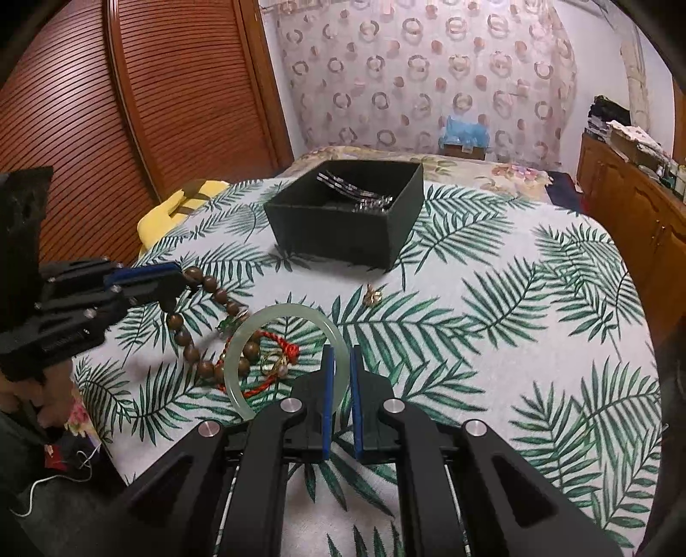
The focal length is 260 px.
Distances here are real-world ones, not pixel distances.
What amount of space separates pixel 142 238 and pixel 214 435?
70.2 cm

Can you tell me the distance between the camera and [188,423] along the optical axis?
15.2cm

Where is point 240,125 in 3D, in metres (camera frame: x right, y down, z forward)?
(-0.488, -0.792, 1.028)

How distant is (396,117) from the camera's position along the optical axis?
1.717 m

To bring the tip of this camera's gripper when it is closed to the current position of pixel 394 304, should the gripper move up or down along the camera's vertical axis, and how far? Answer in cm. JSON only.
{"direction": "up", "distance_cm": 2.5}

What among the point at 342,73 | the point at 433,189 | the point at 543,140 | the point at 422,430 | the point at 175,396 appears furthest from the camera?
the point at 342,73

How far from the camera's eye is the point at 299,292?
0.758 ft

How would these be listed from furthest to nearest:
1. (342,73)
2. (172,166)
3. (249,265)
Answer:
(342,73) > (172,166) > (249,265)

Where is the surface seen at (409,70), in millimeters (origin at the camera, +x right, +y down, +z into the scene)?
(495, -1612, 1392)

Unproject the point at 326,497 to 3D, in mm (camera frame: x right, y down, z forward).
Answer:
(-9, 114, 112)

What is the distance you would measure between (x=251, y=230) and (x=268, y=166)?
115.2 cm

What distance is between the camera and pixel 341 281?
0.231 meters

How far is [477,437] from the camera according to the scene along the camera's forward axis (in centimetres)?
6.0

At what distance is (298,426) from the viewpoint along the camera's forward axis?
74mm

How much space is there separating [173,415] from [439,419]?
0.625 feet

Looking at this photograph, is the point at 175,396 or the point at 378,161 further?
the point at 378,161

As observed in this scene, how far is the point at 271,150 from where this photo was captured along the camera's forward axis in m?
1.275

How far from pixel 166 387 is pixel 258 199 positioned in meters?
0.326

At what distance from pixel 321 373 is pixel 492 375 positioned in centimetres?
11.8

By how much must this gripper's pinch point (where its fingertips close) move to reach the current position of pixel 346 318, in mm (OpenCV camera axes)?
(3, -14, 72)

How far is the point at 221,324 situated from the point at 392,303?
0.465ft

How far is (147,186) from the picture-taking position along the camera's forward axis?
729 millimetres

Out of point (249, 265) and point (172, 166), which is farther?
point (172, 166)

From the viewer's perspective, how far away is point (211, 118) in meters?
0.861

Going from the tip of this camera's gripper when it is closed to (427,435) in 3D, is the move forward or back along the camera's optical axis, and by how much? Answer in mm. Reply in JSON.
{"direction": "back", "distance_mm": 64}

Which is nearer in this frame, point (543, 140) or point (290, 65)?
point (543, 140)

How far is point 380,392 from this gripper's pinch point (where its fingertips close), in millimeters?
41
